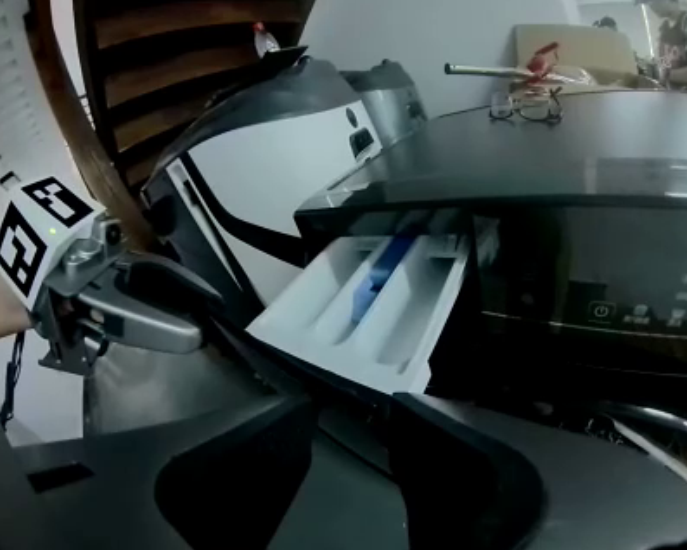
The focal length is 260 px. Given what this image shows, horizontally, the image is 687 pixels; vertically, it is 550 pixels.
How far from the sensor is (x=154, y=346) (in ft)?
0.56

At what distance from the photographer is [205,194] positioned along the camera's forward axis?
0.56 m

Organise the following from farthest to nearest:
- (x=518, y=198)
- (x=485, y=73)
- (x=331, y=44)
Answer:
(x=331, y=44)
(x=485, y=73)
(x=518, y=198)

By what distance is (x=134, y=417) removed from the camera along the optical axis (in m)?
1.49

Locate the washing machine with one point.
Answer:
(674,215)

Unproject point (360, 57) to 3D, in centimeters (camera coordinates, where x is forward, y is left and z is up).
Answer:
(128.2, -9.3, 130.0)

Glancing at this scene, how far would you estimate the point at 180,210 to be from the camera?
62.4 cm

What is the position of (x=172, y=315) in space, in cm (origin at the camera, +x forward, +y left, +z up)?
(18.1, 13.2, -3.2)

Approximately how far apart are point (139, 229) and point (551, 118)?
160.1 centimetres

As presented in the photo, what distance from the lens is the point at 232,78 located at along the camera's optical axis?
1309mm

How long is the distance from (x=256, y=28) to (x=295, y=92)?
42.4cm

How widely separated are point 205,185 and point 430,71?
1373 mm

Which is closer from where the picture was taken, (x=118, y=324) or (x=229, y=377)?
(x=118, y=324)

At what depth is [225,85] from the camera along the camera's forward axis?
4.451 feet

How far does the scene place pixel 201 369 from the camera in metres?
1.64

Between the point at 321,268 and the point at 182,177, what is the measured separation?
0.52 m

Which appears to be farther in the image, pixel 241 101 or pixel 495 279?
pixel 241 101

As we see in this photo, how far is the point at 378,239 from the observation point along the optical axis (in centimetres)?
26.3
